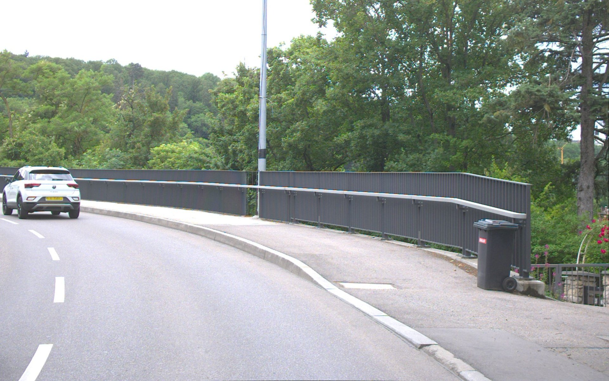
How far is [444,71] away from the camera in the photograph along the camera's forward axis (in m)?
32.8

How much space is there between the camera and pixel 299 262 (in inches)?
660

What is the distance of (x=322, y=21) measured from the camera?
29.7 meters

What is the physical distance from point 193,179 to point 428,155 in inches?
413

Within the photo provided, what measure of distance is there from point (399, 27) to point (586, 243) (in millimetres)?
7828

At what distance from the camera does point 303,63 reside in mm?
32404

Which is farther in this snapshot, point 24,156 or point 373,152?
point 24,156

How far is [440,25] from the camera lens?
3192 cm

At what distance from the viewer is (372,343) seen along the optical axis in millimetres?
9762

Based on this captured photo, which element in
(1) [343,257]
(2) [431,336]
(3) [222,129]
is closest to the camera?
(2) [431,336]

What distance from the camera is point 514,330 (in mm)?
10611

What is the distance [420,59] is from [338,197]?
6.51 m

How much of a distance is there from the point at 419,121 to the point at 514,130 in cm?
721

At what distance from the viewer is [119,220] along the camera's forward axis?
3174 cm

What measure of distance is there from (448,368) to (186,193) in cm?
2922

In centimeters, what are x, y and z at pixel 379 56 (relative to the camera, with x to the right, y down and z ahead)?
(205, -346, 2898)

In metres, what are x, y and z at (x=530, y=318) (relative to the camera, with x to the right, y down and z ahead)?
(2.45, 1.41, 11.68)

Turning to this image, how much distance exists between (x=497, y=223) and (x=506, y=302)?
1510mm

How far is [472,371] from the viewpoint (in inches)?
324

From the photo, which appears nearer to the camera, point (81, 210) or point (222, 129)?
point (81, 210)

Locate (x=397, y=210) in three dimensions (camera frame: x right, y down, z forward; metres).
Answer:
(1.83, 0.46, 20.80)

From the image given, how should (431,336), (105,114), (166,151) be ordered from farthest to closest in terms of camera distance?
(105,114) → (166,151) → (431,336)

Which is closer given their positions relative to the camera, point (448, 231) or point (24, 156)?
point (448, 231)
